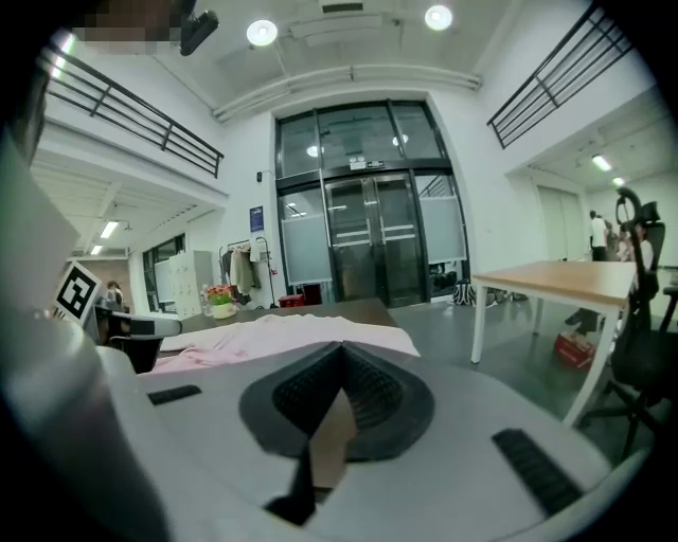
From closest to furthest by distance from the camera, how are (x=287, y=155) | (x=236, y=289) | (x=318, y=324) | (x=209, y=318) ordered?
1. (x=318, y=324)
2. (x=209, y=318)
3. (x=236, y=289)
4. (x=287, y=155)

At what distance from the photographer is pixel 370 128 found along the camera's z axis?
274.8 cm

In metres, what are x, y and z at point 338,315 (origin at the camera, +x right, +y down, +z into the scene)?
(-0.012, 0.218, 0.667)

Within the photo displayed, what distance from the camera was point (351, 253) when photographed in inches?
110.96

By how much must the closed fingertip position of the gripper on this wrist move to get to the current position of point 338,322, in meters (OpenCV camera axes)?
(-0.003, 0.147, 0.432)

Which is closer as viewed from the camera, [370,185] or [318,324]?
[318,324]

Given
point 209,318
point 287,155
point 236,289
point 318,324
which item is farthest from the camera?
point 287,155

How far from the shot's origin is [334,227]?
111.52 inches

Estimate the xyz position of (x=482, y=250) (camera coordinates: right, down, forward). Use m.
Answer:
(2.487, -0.262, 2.267)

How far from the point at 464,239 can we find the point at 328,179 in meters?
2.82

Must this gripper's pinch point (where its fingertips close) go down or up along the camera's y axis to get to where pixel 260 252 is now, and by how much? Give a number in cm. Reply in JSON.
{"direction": "up", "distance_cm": 27.7}

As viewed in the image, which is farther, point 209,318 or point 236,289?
point 236,289

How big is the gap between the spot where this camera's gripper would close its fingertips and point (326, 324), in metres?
0.46

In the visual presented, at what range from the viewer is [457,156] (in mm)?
2246

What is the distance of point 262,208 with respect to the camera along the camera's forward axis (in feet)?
8.67

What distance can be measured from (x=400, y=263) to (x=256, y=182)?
3.08 metres

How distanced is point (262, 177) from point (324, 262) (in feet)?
6.64

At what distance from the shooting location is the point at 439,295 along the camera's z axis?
2.70 meters

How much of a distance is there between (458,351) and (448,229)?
7.429ft

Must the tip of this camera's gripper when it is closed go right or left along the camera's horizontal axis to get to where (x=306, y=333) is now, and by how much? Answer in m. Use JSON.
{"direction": "left", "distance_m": 0.104}

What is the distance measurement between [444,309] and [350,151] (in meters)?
3.39

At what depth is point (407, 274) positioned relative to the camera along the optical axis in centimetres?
273.0

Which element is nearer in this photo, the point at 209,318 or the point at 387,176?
the point at 209,318

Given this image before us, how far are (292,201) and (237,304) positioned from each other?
7.056 feet

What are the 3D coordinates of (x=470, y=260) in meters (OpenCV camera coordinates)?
(2.412, -0.080, 2.496)

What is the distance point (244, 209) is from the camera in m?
2.68

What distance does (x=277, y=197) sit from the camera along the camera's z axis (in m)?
2.91
